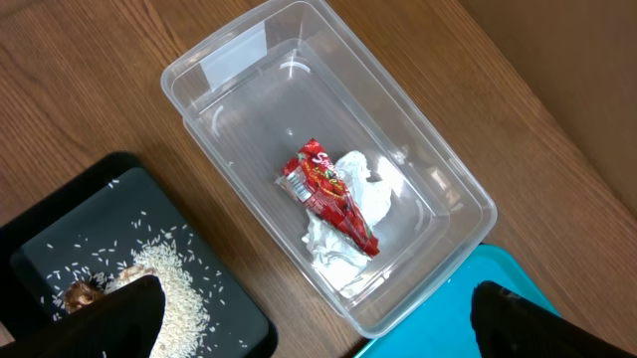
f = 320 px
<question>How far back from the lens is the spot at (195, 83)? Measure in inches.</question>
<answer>13.2 in</answer>
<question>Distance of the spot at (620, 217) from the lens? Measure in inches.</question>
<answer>18.4 in</answer>
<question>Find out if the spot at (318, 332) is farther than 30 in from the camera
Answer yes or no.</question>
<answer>no</answer>
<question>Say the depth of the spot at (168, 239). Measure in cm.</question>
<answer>36.6 cm</answer>
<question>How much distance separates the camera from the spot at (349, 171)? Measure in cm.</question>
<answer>35.7 cm</answer>
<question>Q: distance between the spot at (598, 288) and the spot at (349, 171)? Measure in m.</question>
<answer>0.397 m</answer>
